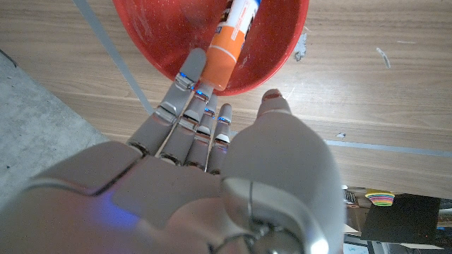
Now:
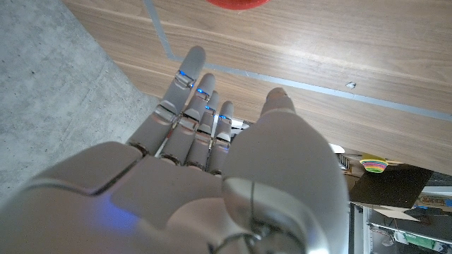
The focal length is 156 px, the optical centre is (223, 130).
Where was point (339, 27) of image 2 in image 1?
[319, 94]
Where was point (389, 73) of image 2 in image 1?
[374, 124]
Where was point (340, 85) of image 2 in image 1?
[331, 136]
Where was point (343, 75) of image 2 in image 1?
[331, 128]
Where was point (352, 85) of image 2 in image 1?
[341, 135]
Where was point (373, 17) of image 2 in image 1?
[349, 85]
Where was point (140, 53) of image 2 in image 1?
[129, 125]
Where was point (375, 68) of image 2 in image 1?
[360, 121]
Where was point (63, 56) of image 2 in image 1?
[46, 140]
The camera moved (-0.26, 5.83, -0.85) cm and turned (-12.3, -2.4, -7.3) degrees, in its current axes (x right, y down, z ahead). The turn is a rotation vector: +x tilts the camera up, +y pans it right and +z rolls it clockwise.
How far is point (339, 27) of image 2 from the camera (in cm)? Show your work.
Same point in image 1: (319, 94)
Lens distortion: small, but non-square pixels can throw off triangulation
Depth ≈ 23.4 cm
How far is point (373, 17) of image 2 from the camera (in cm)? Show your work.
Same point in image 1: (349, 85)
Lens distortion: small, but non-square pixels can throw off triangulation
Depth ≈ 21.2 cm
